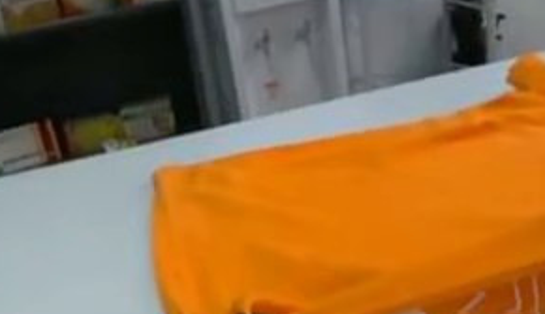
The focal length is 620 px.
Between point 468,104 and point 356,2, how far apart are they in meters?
1.289

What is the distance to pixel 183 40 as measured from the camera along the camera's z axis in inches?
68.73

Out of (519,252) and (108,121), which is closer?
(519,252)

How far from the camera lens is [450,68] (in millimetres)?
2042

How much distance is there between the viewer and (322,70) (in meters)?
1.615

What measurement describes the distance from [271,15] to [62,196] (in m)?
1.072

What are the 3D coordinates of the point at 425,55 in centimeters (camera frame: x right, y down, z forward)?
(48.2, -32.2, 203.2)

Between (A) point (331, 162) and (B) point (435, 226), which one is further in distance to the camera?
(A) point (331, 162)

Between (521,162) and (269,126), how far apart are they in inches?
9.52

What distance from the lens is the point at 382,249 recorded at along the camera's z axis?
1.181 ft

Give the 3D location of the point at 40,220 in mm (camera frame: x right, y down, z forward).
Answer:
(-187, 51, 480)

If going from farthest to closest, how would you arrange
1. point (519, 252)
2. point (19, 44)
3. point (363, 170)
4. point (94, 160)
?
point (19, 44)
point (94, 160)
point (363, 170)
point (519, 252)

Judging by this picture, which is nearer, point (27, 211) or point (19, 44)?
point (27, 211)

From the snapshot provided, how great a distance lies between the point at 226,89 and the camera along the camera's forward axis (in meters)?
1.637

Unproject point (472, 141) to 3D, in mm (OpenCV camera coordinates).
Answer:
(151, -11, 486)

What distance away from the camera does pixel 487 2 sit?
1667mm

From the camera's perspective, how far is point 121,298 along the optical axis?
35.6cm

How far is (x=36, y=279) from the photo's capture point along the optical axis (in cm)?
39.1

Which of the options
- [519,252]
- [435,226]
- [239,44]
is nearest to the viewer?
[519,252]

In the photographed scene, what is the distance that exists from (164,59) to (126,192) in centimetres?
134.5

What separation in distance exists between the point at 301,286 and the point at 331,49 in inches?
51.31

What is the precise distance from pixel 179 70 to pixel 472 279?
5.220 ft

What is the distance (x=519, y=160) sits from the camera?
44.2cm
